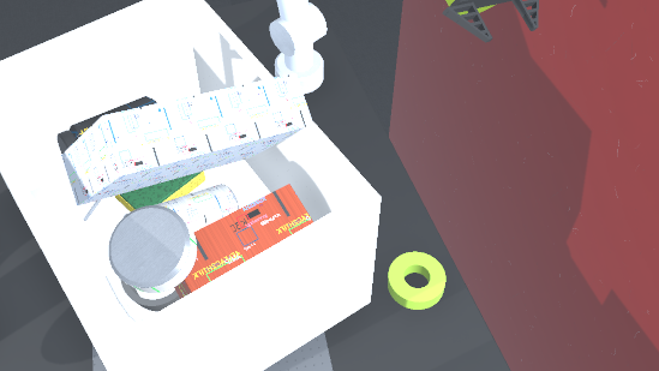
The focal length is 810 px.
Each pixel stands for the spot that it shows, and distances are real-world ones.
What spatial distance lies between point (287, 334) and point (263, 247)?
0.106 m

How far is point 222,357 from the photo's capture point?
33.18 inches

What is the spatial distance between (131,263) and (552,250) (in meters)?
0.622

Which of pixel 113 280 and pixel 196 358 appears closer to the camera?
pixel 196 358

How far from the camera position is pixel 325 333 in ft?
3.148

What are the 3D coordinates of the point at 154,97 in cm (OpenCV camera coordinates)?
(-23.9, -11.9, 108.6)

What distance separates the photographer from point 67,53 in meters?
0.945

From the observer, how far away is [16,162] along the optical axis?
1018 mm

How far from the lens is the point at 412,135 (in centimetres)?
159.9

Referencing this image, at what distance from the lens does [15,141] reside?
99.2 centimetres

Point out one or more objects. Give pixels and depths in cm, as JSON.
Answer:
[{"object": "can", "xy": [153, 249], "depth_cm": 80.5}]

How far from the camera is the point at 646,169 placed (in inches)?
34.86

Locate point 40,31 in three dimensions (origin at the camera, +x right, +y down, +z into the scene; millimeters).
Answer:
(-887, -470, 2427)

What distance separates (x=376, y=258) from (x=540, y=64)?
1.071 ft

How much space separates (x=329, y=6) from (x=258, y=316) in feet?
5.957

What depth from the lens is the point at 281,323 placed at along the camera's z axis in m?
0.872
